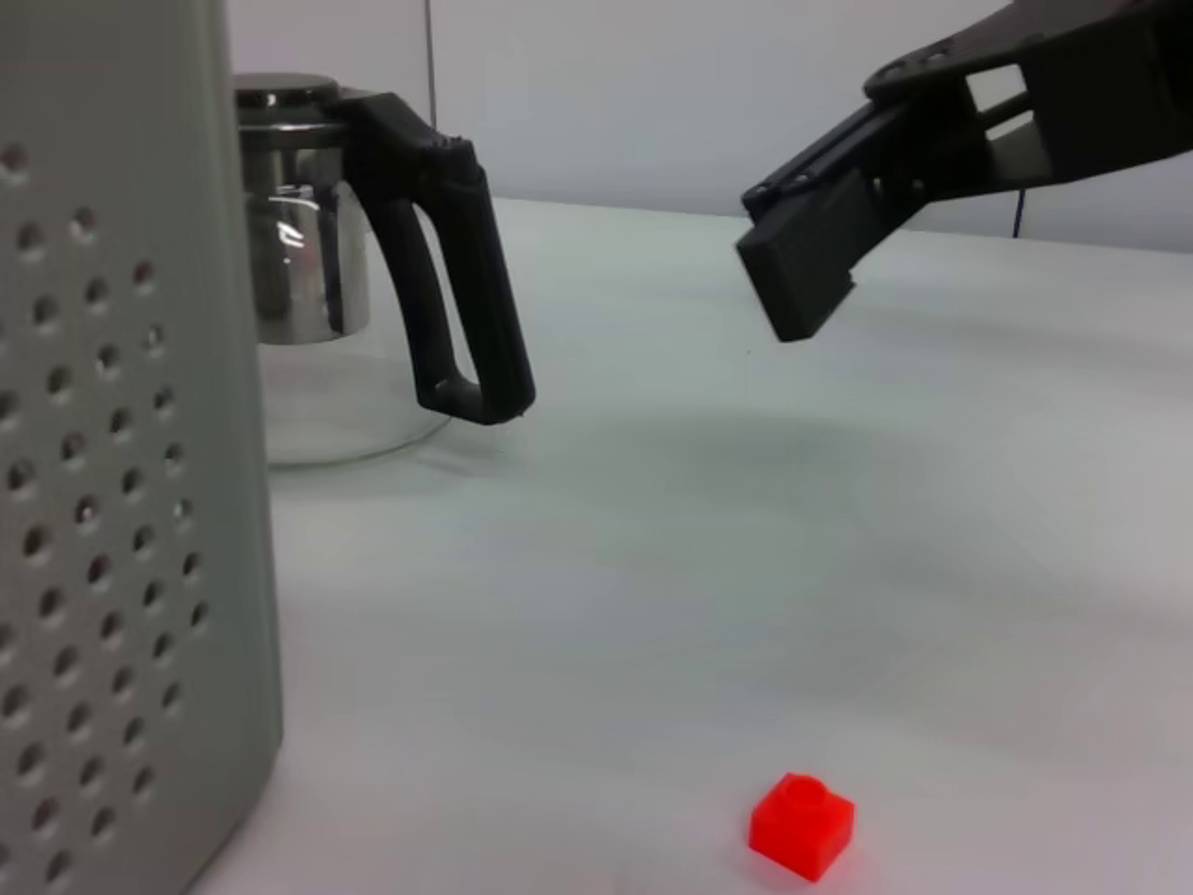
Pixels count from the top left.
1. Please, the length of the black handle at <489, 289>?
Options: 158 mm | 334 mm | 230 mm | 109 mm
109 mm
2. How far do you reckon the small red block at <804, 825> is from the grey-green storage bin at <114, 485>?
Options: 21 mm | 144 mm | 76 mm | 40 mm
144 mm
